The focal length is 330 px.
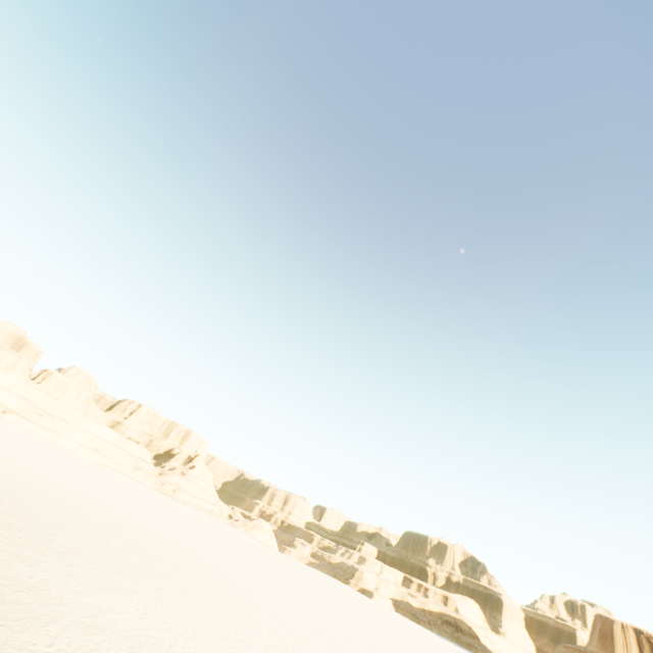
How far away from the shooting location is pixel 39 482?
24266 millimetres

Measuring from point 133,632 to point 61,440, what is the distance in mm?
87447

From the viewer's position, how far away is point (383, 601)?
231ft

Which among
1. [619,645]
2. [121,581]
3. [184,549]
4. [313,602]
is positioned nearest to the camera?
[121,581]

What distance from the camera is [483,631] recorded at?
7269 centimetres

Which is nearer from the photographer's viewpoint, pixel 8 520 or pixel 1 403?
pixel 8 520

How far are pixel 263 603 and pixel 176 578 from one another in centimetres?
744

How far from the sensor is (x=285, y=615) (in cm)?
2092

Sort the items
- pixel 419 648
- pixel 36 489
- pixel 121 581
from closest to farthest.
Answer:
pixel 121 581, pixel 36 489, pixel 419 648

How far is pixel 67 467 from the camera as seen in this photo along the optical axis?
42.3m

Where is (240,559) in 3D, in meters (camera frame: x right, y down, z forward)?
(-9.75, 26.35, 36.91)

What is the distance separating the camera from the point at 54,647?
7.24 meters

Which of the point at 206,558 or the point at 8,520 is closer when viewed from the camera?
the point at 8,520

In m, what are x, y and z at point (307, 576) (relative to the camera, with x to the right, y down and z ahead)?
(-3.39, 44.98, 58.62)

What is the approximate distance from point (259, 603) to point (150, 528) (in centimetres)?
1339

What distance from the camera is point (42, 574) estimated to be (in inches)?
404

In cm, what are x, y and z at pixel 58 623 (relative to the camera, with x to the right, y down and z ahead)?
(-670, 744, 817)

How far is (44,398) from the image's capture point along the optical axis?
3036 inches

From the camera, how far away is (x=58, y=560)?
1198 centimetres

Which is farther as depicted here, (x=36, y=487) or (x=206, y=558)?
(x=206, y=558)

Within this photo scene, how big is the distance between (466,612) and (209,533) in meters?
67.9

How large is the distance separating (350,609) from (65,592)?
144ft

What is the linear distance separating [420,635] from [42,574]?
222ft
